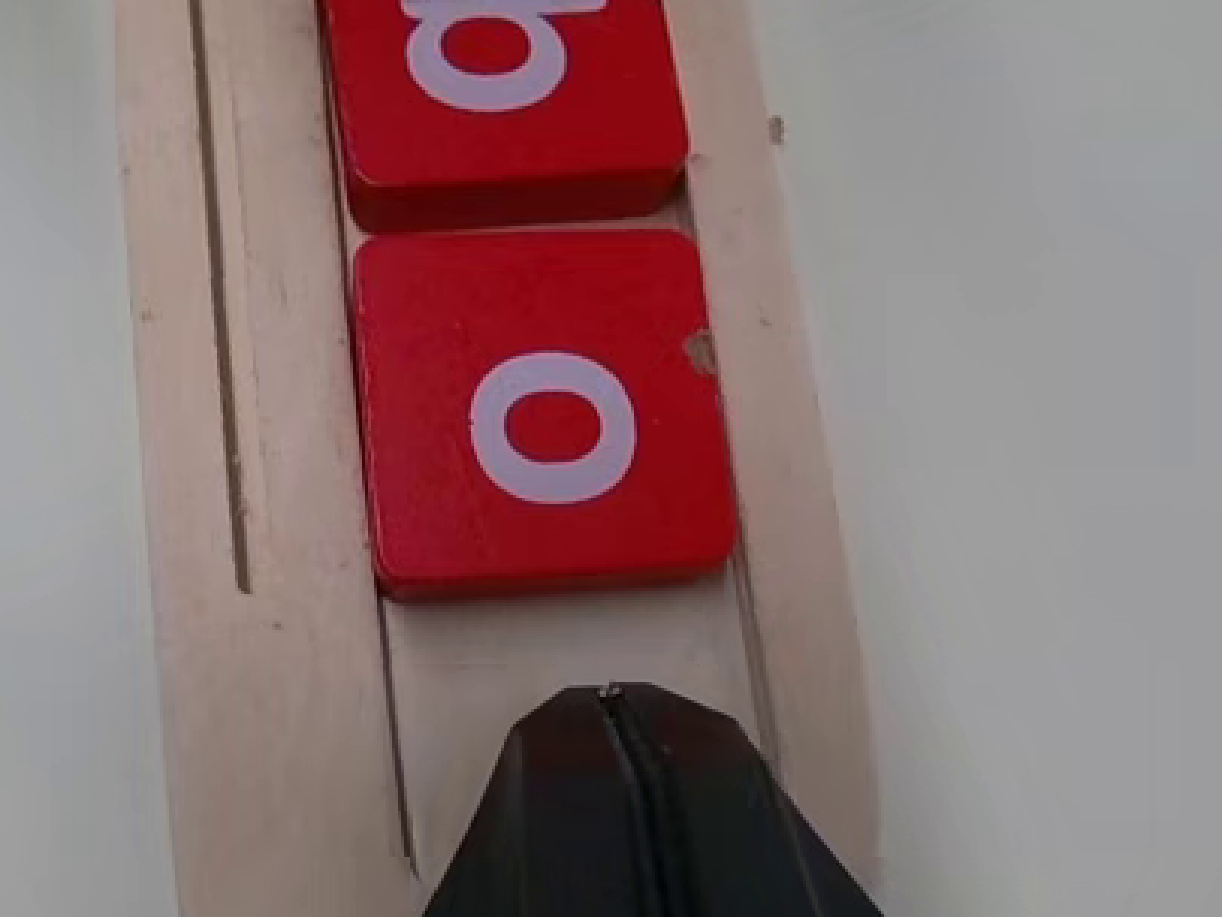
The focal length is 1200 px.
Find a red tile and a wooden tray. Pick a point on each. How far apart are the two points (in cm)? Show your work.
Red tile: at (544, 435), depth ≈ 9.9 cm
Wooden tray: at (336, 719), depth ≈ 9.8 cm
Offset in the image plane ≈ 2.9 cm
Depth offset = 9.9 − 9.8 = 0.1 cm
Total distance = √(offset in the image plane² + depth offset²) = √(2.9² + 0.1²) = 2.9 cm
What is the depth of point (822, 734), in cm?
10.2
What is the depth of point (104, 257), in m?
0.11
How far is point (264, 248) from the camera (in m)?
0.10
